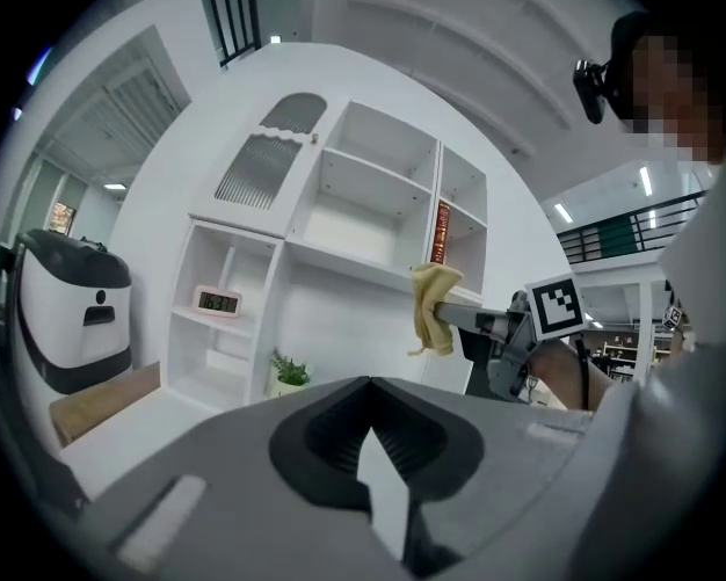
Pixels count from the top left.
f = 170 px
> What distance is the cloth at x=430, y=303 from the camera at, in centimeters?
About 24.3 cm
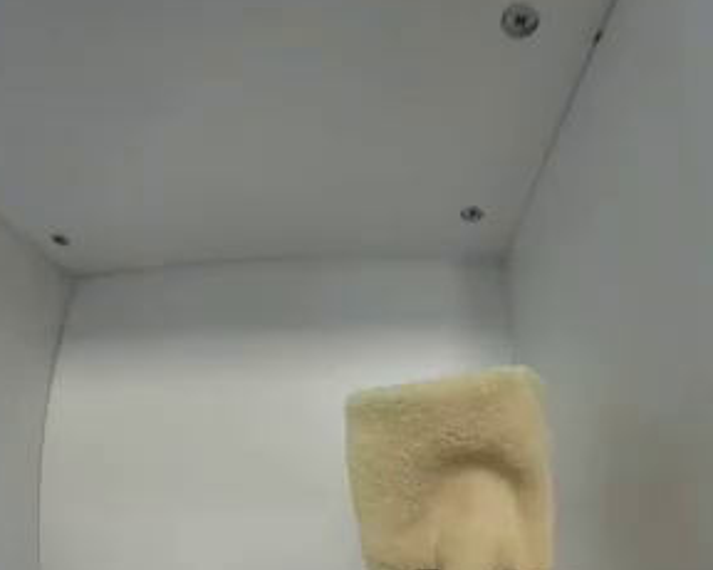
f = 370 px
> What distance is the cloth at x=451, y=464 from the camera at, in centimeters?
About 9.8 cm
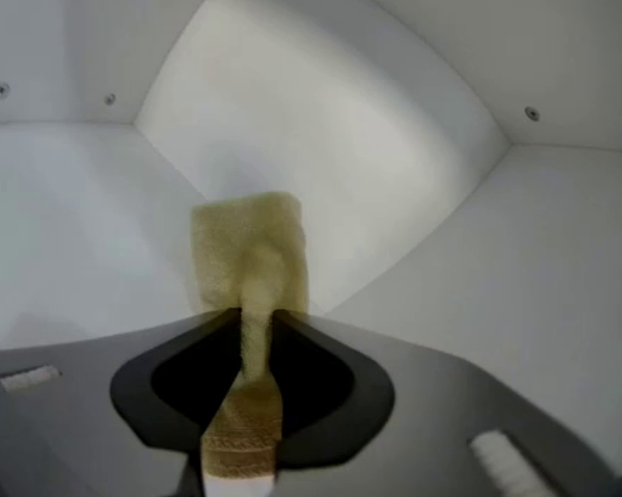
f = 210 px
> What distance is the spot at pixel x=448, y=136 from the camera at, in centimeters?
About 18.5 cm
